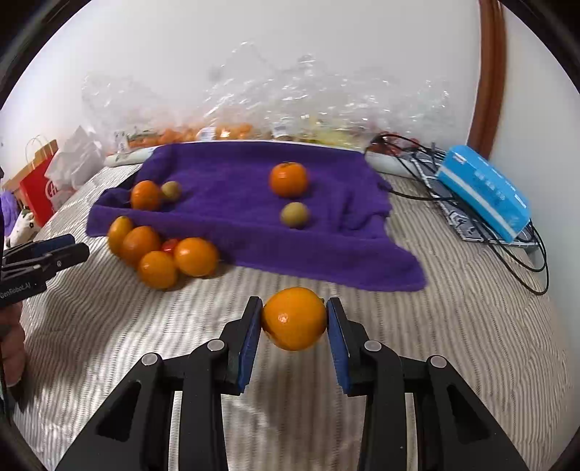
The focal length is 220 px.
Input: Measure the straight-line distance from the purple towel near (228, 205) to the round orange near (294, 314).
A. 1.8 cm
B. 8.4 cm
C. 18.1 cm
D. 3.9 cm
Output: C
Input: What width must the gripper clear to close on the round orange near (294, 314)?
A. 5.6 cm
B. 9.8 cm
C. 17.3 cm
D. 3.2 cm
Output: D
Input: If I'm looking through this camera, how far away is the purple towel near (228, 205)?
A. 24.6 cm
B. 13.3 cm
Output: A
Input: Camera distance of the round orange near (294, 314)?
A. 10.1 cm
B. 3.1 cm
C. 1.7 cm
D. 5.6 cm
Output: A
